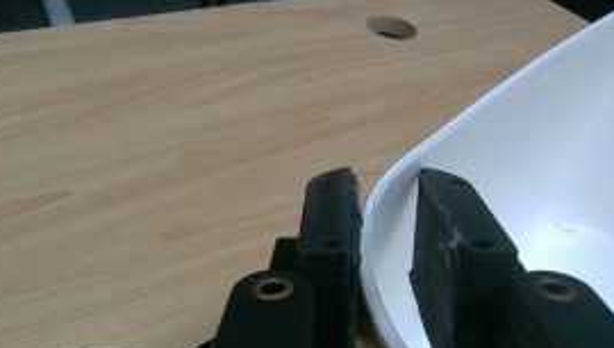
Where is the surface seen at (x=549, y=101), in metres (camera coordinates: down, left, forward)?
(-0.030, -0.100, 0.198)

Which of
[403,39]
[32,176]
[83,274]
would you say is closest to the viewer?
[83,274]

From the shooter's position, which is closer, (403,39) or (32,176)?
(32,176)

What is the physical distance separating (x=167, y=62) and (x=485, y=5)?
36.5 centimetres

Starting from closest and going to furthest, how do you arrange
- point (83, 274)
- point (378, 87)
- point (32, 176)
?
point (83, 274) < point (32, 176) < point (378, 87)

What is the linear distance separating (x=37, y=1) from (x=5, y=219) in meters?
1.71

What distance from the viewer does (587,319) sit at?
0.06 m

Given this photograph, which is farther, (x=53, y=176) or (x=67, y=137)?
(x=67, y=137)

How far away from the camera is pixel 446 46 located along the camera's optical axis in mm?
469

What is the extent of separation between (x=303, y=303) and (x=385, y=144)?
28.9 centimetres

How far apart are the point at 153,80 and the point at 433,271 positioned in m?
0.33

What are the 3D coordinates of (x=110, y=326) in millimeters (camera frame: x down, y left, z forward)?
(69, 89, 226)

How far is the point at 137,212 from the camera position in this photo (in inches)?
10.94

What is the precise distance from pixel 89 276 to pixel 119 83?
0.17 meters

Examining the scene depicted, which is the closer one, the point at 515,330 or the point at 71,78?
the point at 515,330

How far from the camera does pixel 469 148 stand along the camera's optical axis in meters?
0.16

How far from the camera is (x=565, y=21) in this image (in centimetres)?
55.0

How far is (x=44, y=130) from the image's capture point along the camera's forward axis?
0.32 m

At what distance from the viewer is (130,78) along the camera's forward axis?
37.6cm

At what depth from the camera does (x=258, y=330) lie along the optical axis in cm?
6.1

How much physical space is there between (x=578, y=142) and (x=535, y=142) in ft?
0.17

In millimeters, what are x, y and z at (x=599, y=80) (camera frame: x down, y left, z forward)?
(-44, -138, 226)

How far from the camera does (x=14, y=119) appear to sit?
328 millimetres
